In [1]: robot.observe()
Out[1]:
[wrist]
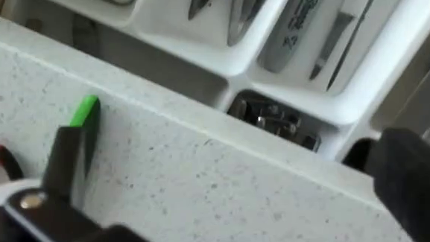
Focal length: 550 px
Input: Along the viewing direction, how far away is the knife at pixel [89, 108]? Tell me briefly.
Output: About 29.6 centimeters from the camera.
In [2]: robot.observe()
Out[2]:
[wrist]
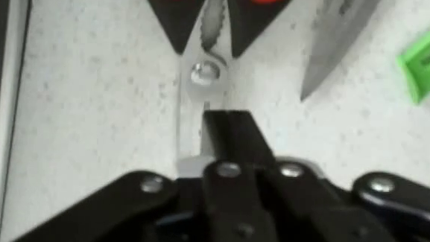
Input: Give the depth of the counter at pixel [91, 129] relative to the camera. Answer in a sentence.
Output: It's about 29.6 centimeters away.
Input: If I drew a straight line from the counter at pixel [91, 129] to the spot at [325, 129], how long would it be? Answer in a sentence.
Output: I get 12.6 centimeters.
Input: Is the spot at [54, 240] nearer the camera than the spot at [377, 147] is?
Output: yes
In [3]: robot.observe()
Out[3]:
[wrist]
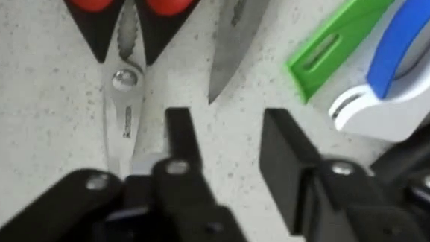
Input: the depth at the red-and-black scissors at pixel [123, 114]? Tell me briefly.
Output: About 32.2 centimeters from the camera.
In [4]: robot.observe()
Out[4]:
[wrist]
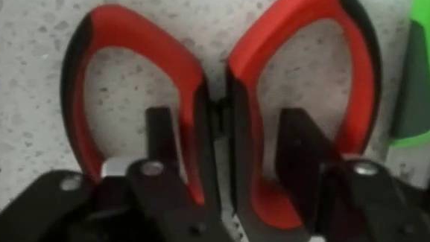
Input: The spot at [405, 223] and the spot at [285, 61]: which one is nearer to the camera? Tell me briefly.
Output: The spot at [405, 223], by the look of it.
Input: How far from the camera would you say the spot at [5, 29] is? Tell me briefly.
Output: Somewhere near 14.9 centimeters.
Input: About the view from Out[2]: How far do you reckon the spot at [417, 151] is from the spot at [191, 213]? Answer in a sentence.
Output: The distance is about 22.7 centimeters.
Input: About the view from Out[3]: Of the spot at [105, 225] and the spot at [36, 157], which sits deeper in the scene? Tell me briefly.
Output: The spot at [36, 157], by depth.
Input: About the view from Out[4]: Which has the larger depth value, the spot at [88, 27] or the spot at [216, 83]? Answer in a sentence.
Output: The farther one is the spot at [216, 83].
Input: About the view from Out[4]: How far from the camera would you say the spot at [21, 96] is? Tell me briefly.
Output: Approximately 16.1 centimeters.
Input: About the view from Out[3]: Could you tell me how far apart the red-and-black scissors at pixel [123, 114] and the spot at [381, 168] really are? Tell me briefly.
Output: Approximately 16.4 centimeters.
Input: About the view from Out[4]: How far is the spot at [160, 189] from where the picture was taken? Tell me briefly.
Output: Somewhere near 11.9 centimeters.
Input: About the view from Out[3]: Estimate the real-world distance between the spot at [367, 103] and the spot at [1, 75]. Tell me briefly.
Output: Around 20.8 centimeters.
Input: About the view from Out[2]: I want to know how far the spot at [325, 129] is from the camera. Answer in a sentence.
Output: The camera is 30.6 centimeters from the spot at [325, 129].
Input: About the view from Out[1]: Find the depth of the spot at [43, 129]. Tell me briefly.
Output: 31.6 centimeters from the camera.
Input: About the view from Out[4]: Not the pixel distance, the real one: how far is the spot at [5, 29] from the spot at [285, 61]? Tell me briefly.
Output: approx 8.3 centimeters
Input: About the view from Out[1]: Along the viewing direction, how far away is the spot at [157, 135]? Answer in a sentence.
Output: The camera is 31.6 centimeters from the spot at [157, 135].
